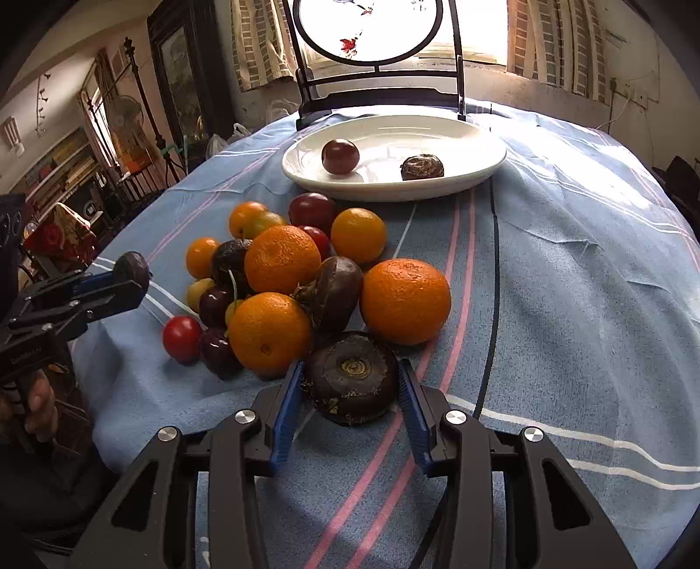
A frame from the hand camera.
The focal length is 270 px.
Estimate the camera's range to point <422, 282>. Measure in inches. 4.6 inches
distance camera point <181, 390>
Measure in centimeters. 13.4 centimeters
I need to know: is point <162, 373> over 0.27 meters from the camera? no
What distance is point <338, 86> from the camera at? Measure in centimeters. 103.6 centimeters
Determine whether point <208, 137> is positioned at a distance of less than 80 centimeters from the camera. no
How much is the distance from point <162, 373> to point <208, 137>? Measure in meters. 1.728 meters
